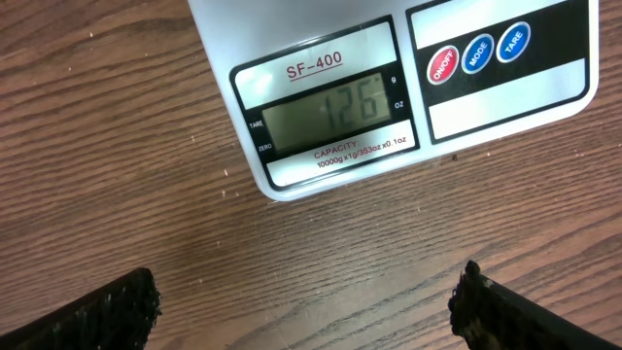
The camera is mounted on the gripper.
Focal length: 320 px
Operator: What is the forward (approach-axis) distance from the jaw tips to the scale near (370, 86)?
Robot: That'd be 6.3 cm.
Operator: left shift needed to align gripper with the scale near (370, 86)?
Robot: Nope
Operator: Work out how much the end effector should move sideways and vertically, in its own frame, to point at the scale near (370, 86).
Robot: Go 2.5 cm to the right and 4.8 cm up.
